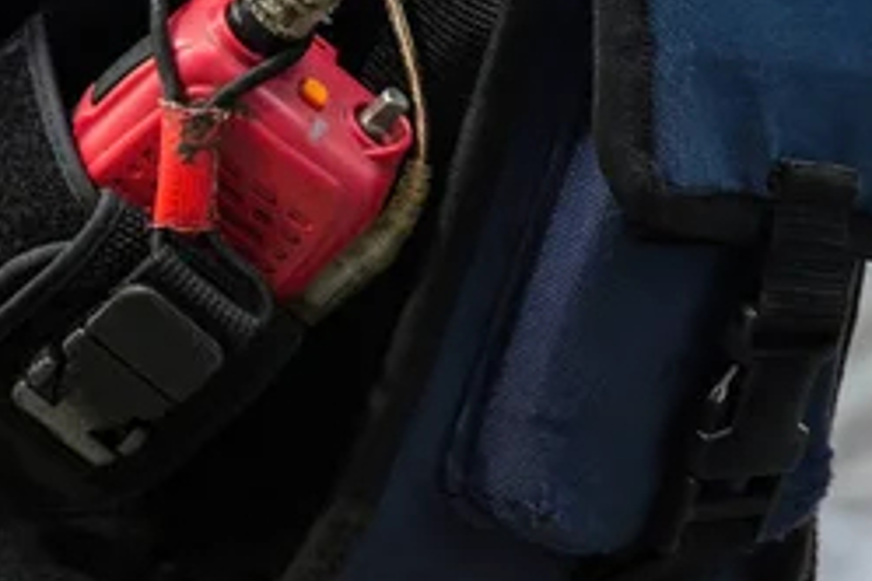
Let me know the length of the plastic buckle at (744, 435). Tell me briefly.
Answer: 2.3 inches, roughly.
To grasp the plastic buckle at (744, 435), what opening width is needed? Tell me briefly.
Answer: Maybe 1.1 inches.
